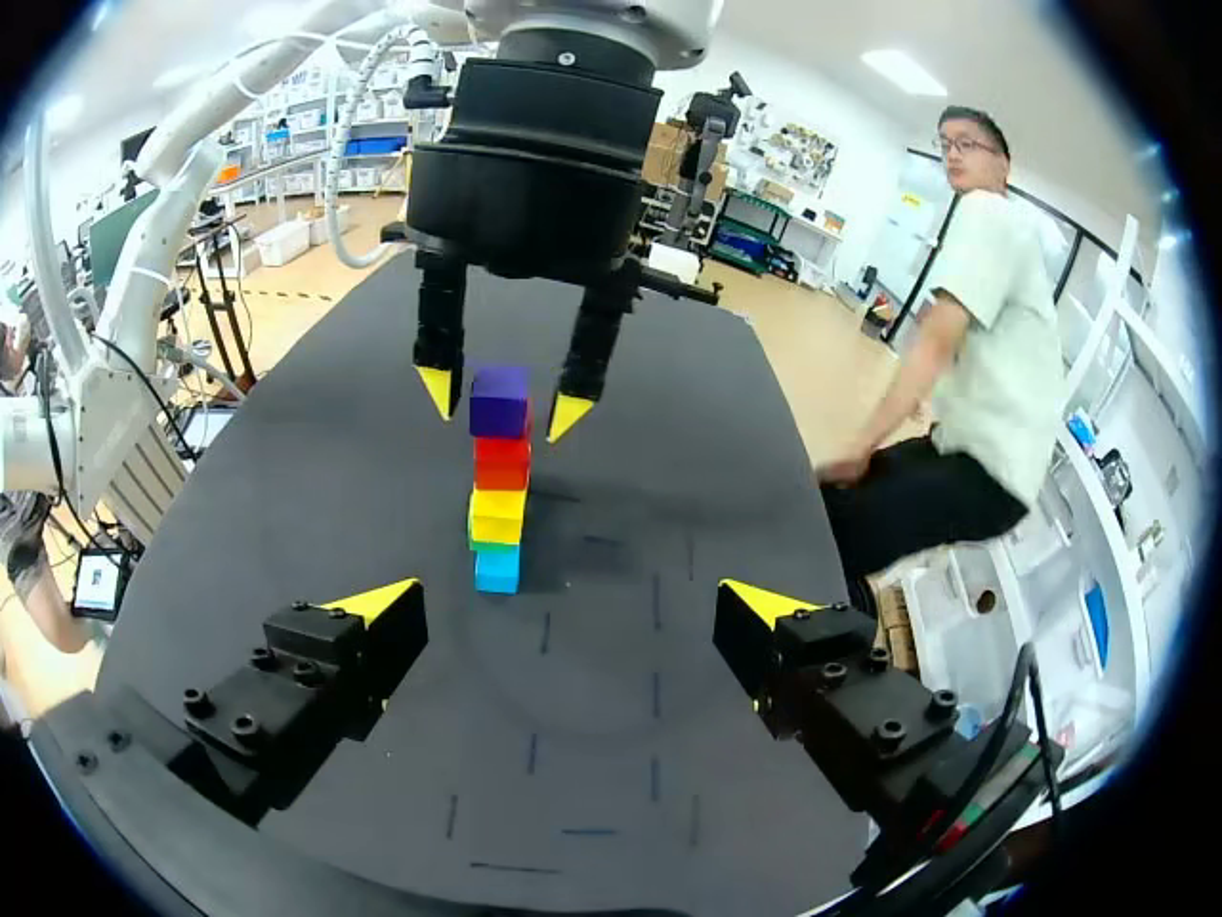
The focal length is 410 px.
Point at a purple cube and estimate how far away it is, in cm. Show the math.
Pixel: (503, 386)
Edges: (499, 367), (499, 436)
Span in pixels = 436 - 367 = 69 px
Real span ≈ 3.9 cm
Depth = focal length * real span / span in pixels = 410 * 3.9 / 69 = 23.2 cm
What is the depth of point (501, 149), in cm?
7.9
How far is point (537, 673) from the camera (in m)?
0.242
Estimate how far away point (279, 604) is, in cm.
22.2
